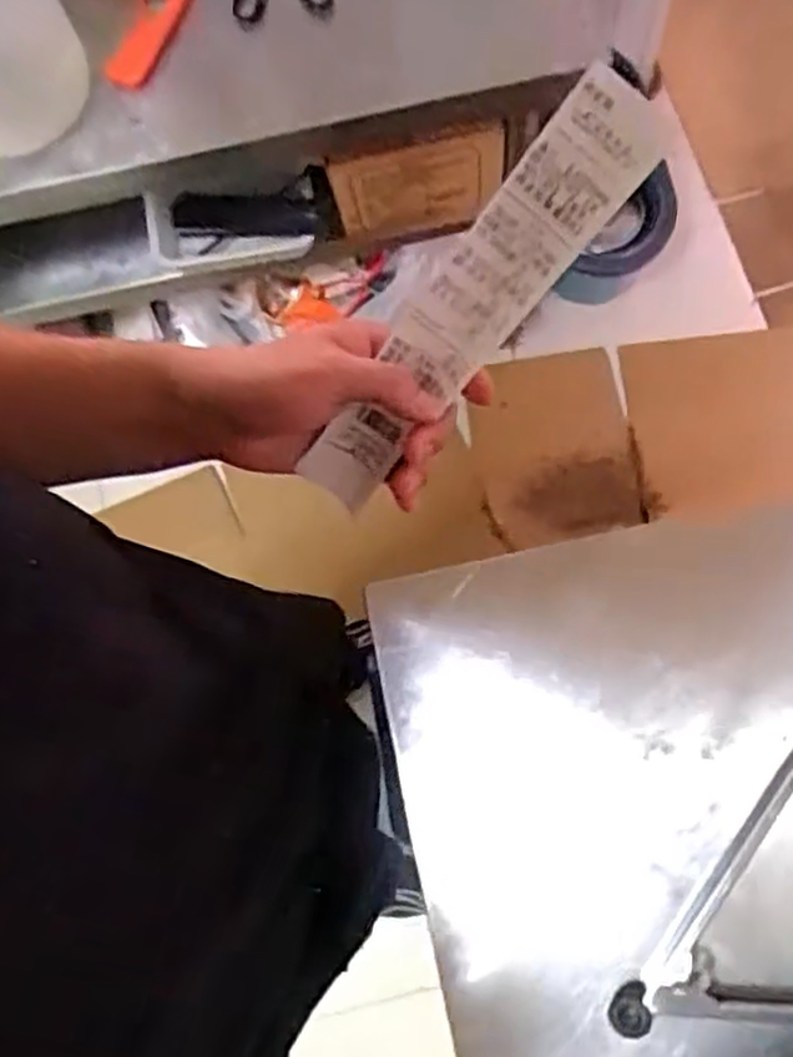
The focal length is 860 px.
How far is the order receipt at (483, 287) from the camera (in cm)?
43.9
